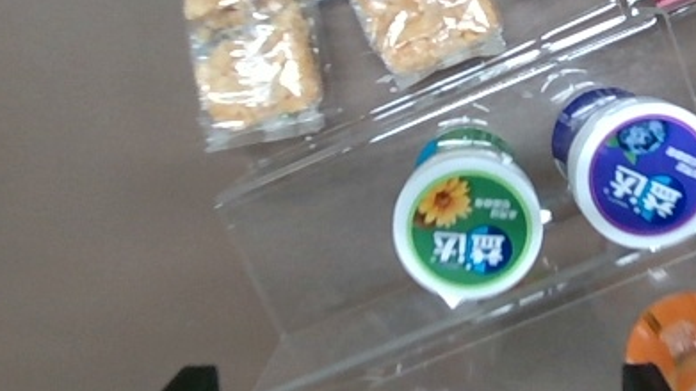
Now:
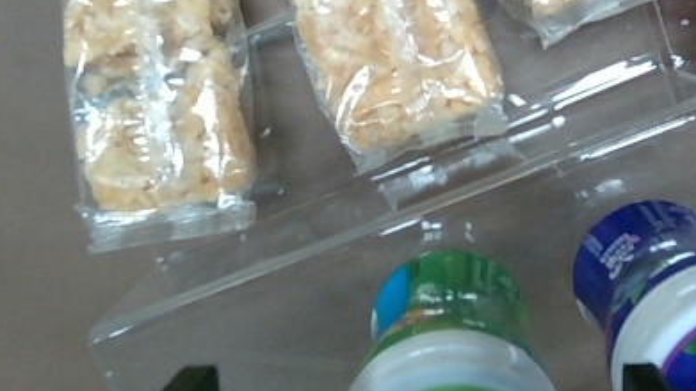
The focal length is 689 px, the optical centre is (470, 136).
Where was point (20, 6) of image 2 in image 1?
out of view
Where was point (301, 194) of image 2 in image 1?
[354, 116]
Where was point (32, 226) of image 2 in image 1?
[152, 149]
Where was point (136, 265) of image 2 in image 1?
[230, 177]
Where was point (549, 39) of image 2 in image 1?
out of view
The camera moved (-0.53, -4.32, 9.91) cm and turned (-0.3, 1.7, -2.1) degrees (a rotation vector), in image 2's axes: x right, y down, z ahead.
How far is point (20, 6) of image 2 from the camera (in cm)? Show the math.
In image 1: out of view, so can't triangulate
Depth ≈ 30.0 cm
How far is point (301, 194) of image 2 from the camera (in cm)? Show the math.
In image 1: (354, 116)
Lens distortion: small
Without the rotation = (354, 116) rotated by (0.3, -1.7, 2.1) degrees = (334, 108)
Shift in y = 108 − 194 = -86 px
Pixels from centre = 108 − 136 = -28 px
Depth = (focal length × move down − pixels from centre × move ahead) / shift = (689 × (-4.32) − (-28) × 9.91) / (-86) = (-2976.48 − (-277.48)) / (-86) = -2699 / (-86) = 31.4 cm
